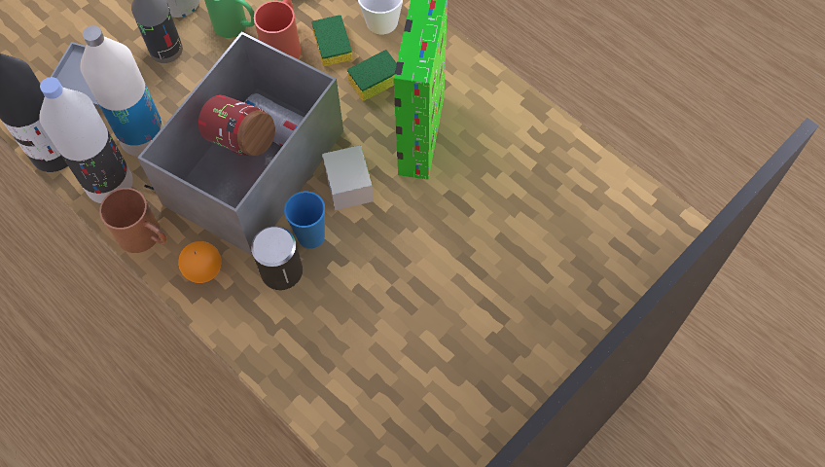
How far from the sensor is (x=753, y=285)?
255.0 centimetres

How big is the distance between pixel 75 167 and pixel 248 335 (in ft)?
1.34

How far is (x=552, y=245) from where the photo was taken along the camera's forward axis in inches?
66.79

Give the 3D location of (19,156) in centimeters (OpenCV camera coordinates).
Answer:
(-73.4, -14.5, 179.0)

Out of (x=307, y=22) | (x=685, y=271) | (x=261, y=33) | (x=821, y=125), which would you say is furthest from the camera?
(x=821, y=125)

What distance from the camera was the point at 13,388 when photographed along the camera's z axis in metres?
2.45

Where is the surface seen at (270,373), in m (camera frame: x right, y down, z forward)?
(-0.236, 0.233, 1.599)

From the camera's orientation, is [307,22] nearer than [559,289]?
No

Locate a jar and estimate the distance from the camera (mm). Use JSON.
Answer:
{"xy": [236, 125], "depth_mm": 1589}

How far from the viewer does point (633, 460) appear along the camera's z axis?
7.709 feet

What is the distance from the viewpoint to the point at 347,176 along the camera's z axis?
1.69m

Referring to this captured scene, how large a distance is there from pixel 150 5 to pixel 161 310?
3.355ft

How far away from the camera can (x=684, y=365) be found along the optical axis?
2.46 m

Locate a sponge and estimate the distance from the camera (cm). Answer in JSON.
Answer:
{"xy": [332, 40], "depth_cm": 186.1}

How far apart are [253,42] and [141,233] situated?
390 mm

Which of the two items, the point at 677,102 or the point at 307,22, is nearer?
the point at 307,22

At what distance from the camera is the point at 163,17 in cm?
177.5

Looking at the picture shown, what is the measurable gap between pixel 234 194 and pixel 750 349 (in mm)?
1449

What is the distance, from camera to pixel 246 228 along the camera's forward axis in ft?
5.28
